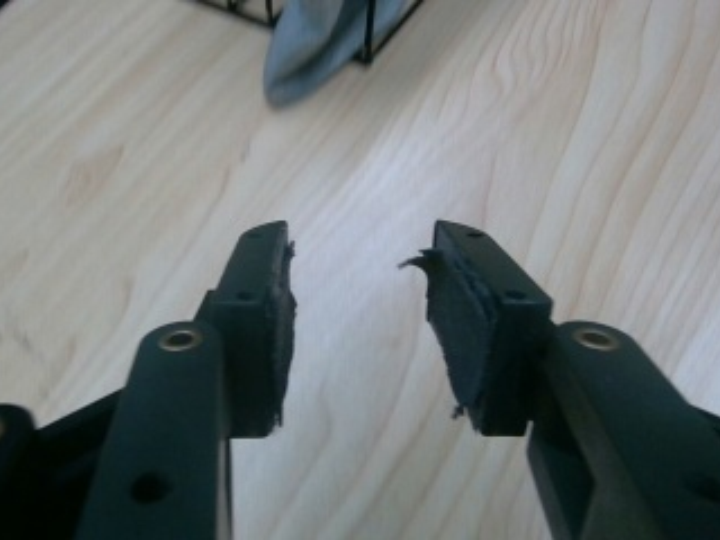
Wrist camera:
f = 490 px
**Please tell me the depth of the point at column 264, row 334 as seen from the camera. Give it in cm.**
about 7.9 centimetres

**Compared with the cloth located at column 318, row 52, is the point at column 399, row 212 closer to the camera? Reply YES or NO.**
YES

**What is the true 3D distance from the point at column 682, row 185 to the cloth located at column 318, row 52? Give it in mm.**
about 160 millimetres

